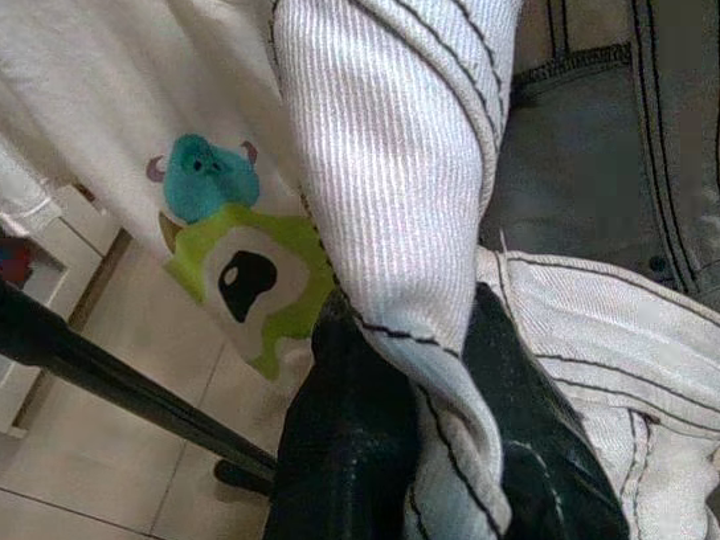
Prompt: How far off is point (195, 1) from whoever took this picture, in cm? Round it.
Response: Its depth is about 34 cm.

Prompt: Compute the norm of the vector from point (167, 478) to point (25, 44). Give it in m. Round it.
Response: Straight line: 0.77 m.

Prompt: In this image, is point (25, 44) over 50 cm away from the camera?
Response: No.

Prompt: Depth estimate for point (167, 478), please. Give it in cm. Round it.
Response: The depth is 91 cm.

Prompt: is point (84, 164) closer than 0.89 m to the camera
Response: Yes.

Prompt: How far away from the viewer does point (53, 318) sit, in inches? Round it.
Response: 11 in.

